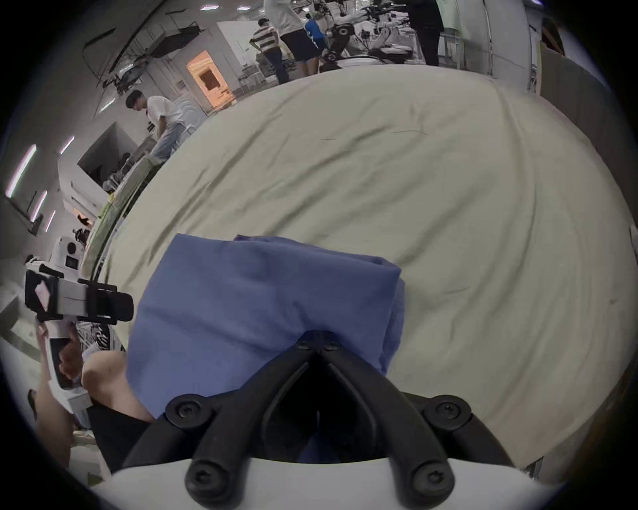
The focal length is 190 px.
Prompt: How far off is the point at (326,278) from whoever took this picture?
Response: About 4.3in.

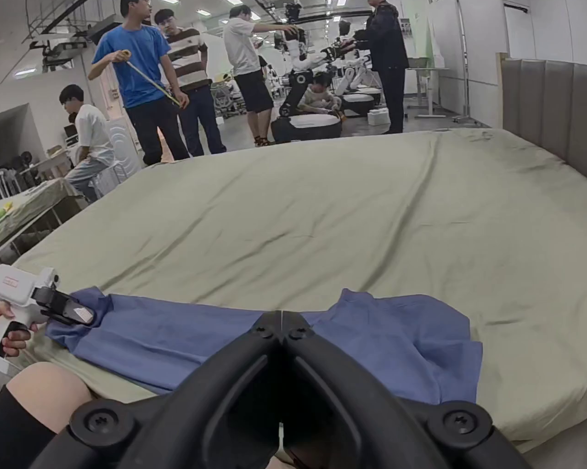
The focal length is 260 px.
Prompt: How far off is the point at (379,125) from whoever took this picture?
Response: About 123.3in.

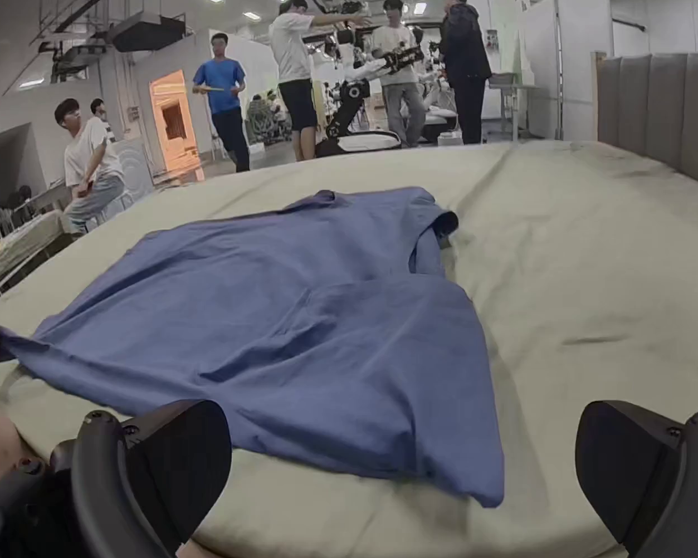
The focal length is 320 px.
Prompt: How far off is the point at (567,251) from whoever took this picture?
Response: About 12.4in.

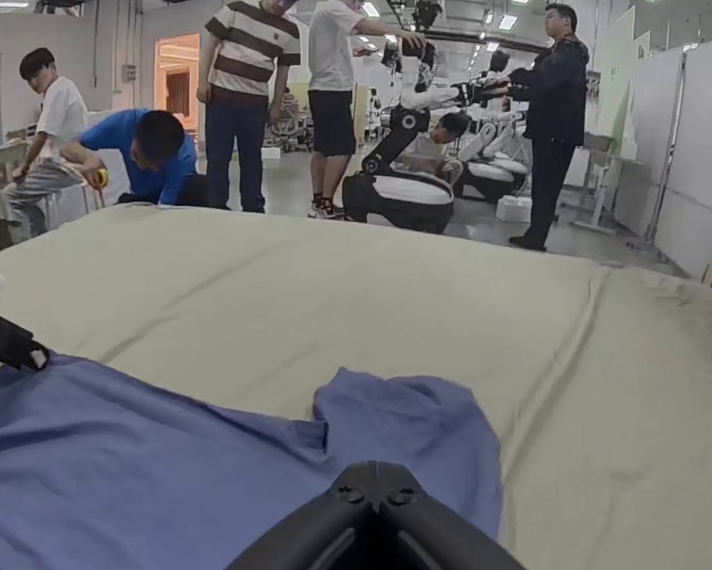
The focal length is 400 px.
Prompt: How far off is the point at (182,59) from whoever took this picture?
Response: About 257.1in.

